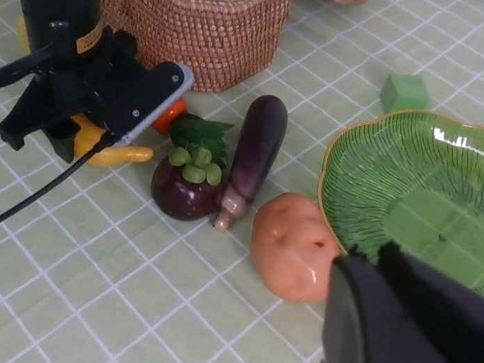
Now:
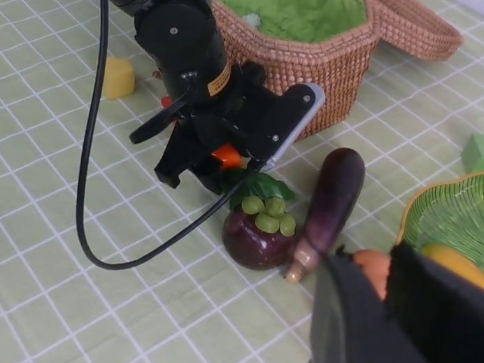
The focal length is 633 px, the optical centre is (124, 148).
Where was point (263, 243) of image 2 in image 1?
[191, 194]
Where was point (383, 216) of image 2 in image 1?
[306, 159]
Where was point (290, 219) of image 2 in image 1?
[216, 168]
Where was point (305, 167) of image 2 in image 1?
[232, 116]
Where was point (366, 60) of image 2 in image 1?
[285, 6]
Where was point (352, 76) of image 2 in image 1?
[272, 23]
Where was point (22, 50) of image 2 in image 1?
out of view
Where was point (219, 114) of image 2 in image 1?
moved
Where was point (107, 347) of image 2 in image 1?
[39, 308]
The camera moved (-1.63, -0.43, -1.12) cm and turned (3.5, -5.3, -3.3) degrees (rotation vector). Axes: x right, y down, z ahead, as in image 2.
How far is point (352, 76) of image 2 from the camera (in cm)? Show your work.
In image 1: (272, 23)
Lens distortion: small
Corrected for the turn = (272, 23) rotated by (-3.5, 5.3, 3.3) degrees = (340, 70)
Shift in x = 340 − 352 = -12 px
Pixels from centre = 340 − 124 = 216 px
Depth = (focal length × move right − pixels from centre × move ahead) / shift = (633 × (-1.63) − 216 × (-1.12)) / (-12) = (-1031.79 − (-241.92)) / (-12) = -789.87 / (-12) = 65.8 cm
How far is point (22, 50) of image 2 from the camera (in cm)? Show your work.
In image 1: out of view, so can't triangulate
Estimated depth ≈ 81.2 cm
